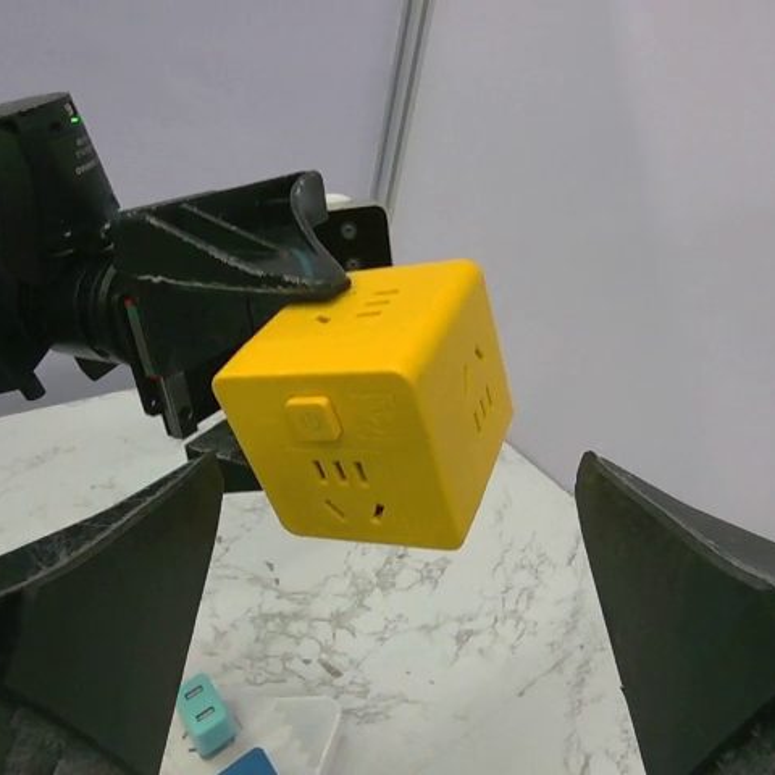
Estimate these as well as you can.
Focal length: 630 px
Q: Would pushing the teal plug at (205, 717) to the right, as seen from the camera, move it toward the yellow cube plug at (367, 404)?
A: Yes.
Q: With fake shallow focus locked on the nearest part of the scene, which of the teal plug at (205, 717) or the yellow cube plug at (367, 404) would look softer?
A: The teal plug.
Q: The teal plug at (205, 717) is not as close as the yellow cube plug at (367, 404) to which side edge of the photo, right or left?
A: Right.
